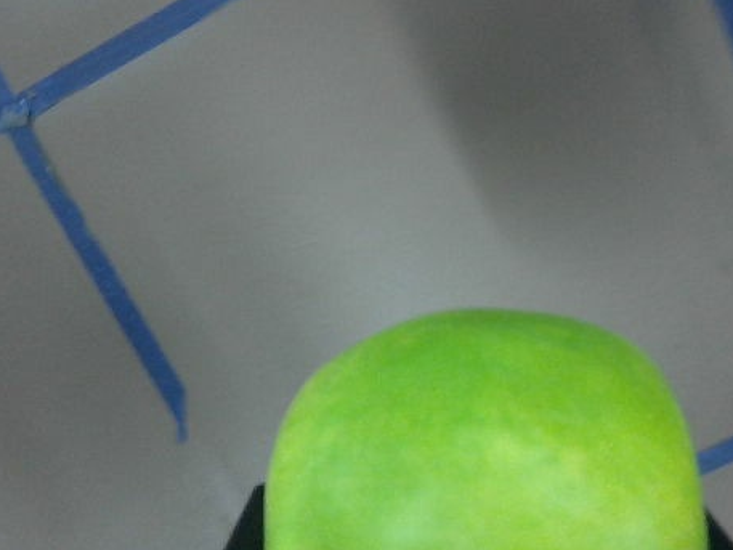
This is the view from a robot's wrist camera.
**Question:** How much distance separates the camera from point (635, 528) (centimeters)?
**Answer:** 11.4 cm

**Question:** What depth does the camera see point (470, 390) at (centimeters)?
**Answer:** 12.6 cm

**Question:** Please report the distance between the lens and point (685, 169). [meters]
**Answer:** 0.255 m

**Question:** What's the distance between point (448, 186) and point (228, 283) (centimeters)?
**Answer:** 9.0 cm

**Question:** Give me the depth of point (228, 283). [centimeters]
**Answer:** 28.4 cm

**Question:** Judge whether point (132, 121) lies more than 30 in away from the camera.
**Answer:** no

